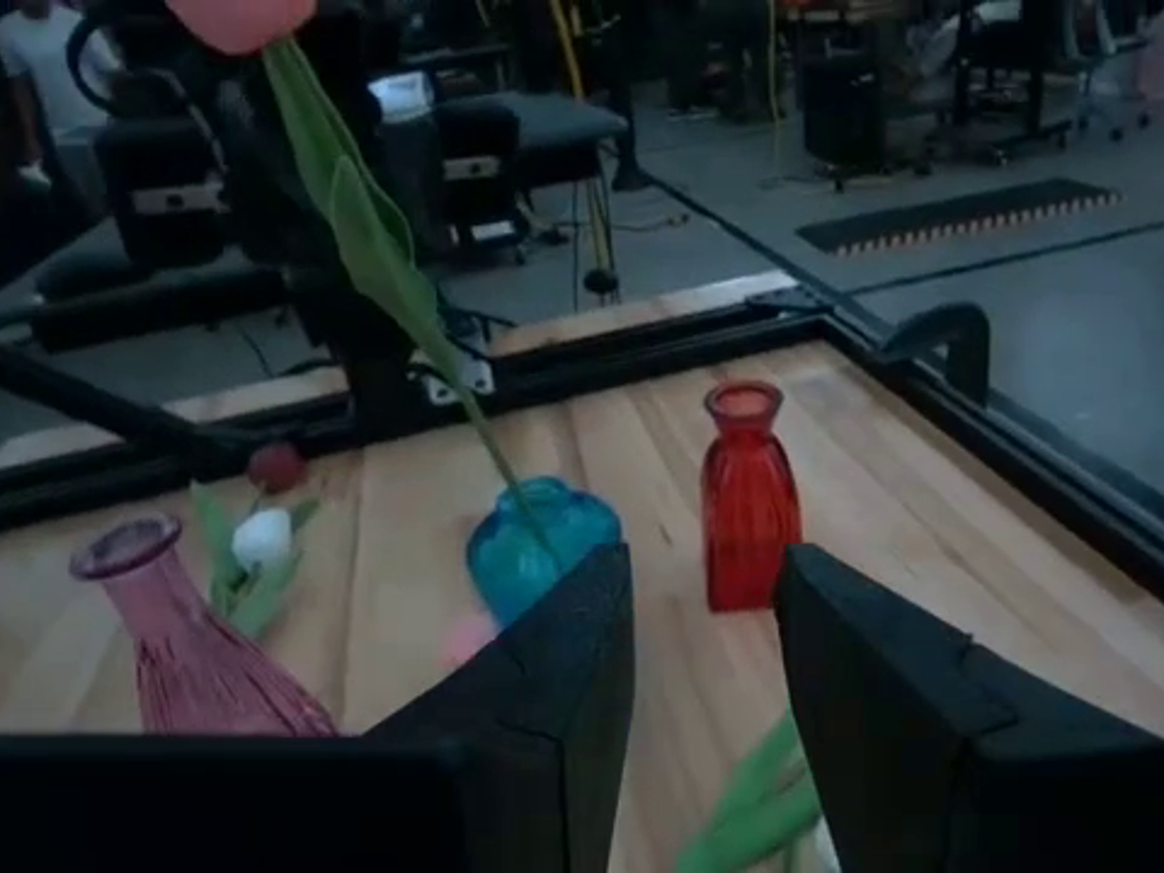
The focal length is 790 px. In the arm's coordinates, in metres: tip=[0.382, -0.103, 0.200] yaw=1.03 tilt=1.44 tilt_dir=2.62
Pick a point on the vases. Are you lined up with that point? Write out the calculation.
Vases: at (752, 525)
Where the gripper would land if it went straight down: below the picture
Error right in the picture ≈ 0.024 m
Error up in the picture ≈ 0.235 m
Picture right, in the arm's axes = (cos(yaw), sin(yaw)) = (cos(1.03), sin(1.03)) = (0.515, 0.857)
Picture up, in the arm's axes = (-sin(yaw), cos(yaw)) = (-0.857, 0.515)
Move = error right × picture right + error up × picture up = 0.024 × (0.515, 0.857) + 0.235 × (-0.857, 0.515) = (-0.189, 0.142) m
Goal = tip + move = (0.382, -0.103) + (-0.189, 0.142) = (0.193, 0.039) m
Distance to move = √((-0.189)² + 0.142²) = 0.236 m
Lined up (within 0.02 m)? 0.236 ≥ 0.02, so no
